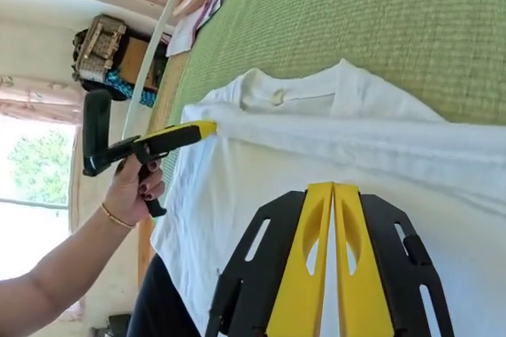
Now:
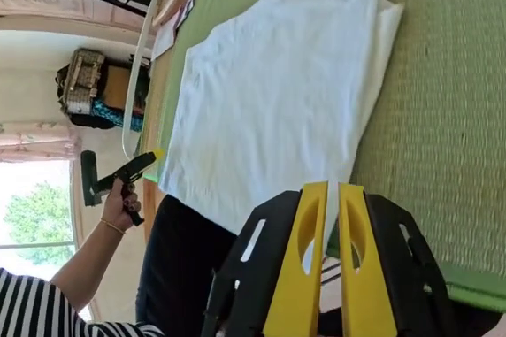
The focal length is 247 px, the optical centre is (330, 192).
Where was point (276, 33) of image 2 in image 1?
[333, 152]
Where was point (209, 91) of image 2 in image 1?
[216, 165]
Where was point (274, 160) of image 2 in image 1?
out of view
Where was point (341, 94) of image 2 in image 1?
out of view
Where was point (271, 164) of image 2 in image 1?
out of view
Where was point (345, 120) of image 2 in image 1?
out of view
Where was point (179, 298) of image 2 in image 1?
out of view
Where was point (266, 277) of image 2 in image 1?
on the gripper
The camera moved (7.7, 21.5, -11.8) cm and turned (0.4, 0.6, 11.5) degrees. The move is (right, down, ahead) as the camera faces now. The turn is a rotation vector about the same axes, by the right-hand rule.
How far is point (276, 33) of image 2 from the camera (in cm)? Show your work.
In image 1: (333, 152)
Lens distortion: too large to triangulate
Depth ≈ 33.6 cm
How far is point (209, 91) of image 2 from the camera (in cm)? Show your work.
In image 1: (216, 165)
Lens distortion: too large to triangulate
Depth ≈ 47.2 cm
